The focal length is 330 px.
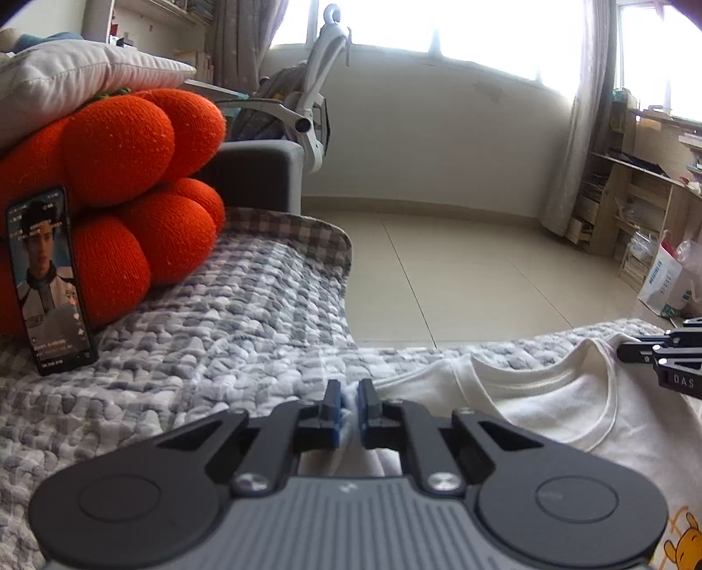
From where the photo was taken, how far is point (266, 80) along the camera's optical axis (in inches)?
40.45

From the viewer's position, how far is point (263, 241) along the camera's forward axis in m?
0.48

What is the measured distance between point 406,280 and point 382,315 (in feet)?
0.93

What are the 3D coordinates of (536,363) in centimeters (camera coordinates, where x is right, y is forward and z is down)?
(15.7, 23.8, 4.5)

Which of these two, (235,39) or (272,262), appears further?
(235,39)

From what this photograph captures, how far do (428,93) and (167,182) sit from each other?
189.7 centimetres

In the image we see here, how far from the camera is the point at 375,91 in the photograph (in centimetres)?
164.0

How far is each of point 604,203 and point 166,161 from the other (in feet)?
7.92

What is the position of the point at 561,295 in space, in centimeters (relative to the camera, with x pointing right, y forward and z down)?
(95.0, 123.7, -6.3)

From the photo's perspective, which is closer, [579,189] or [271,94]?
[271,94]

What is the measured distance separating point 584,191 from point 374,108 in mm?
1586

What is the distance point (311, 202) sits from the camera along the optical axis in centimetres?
198.4

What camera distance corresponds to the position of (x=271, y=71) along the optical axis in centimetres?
152.1

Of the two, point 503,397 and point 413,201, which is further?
point 413,201

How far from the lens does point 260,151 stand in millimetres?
469

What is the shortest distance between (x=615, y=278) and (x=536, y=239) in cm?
60.1

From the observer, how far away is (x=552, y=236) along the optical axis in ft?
6.57

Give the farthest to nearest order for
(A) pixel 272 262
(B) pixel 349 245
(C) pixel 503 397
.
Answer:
(B) pixel 349 245 > (A) pixel 272 262 > (C) pixel 503 397

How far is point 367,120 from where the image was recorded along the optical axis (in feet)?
5.70

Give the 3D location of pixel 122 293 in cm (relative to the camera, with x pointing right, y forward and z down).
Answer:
(-21.0, 25.4, -1.4)

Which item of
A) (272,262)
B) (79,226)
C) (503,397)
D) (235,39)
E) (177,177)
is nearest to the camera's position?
(503,397)

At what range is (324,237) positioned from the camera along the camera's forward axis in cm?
52.4

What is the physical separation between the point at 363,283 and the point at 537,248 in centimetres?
124.9
